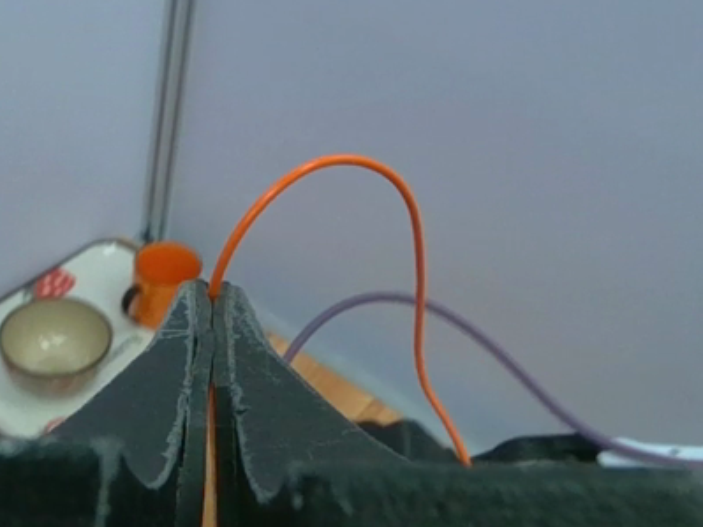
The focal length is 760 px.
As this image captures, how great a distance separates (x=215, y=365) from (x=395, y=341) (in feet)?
3.065

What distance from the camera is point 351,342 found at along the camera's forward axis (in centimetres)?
106.4

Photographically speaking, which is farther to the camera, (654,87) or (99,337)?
(99,337)

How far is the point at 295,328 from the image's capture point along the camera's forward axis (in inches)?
43.97

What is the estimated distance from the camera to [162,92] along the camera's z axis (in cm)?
101.9

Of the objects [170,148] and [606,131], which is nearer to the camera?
[606,131]

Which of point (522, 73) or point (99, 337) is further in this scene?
point (99, 337)

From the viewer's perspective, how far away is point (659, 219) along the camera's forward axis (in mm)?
789

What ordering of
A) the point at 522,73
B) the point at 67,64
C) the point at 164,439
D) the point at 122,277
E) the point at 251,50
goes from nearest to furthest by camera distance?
the point at 164,439 → the point at 522,73 → the point at 67,64 → the point at 251,50 → the point at 122,277

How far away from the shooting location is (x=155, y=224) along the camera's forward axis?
3.787ft

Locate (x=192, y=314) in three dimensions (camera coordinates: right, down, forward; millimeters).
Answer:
(-26, 8, 123)

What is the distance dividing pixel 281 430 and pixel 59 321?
868mm

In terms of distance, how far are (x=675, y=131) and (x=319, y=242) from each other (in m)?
0.447

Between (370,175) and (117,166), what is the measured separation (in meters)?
0.362

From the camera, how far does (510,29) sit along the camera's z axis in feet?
2.539

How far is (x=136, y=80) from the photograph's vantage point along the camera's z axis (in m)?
0.970

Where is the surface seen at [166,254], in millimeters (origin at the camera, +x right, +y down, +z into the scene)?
(-243, -11, 971)

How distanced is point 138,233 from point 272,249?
0.233 m

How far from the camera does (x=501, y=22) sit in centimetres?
77.4

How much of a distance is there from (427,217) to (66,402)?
47.1 cm

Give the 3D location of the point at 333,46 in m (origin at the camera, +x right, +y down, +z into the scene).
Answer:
(-0.022, -0.252, 0.878)

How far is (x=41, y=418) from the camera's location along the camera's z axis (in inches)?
32.32

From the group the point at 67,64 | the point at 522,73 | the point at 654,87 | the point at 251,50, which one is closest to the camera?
the point at 654,87
